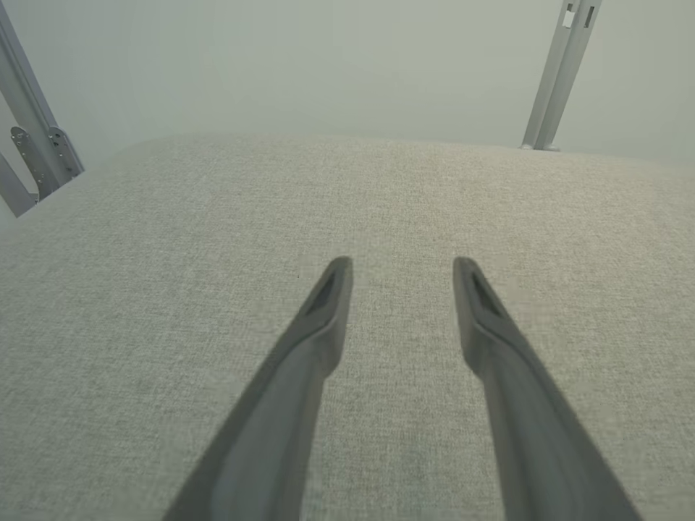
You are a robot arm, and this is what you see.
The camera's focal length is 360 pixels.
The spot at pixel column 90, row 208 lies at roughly 29.1 cm from the camera.
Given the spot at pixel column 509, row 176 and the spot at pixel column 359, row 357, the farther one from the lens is the spot at pixel column 509, row 176.
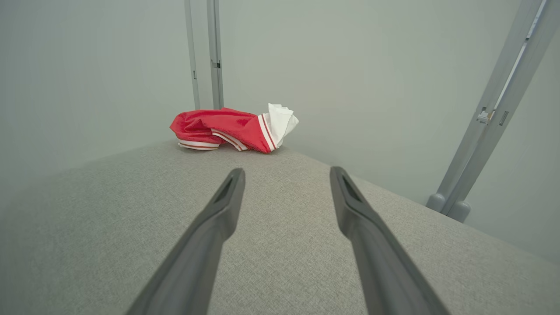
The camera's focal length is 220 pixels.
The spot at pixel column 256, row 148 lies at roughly 55.4 cm from the camera.
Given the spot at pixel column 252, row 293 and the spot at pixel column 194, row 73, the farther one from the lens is the spot at pixel column 194, row 73.
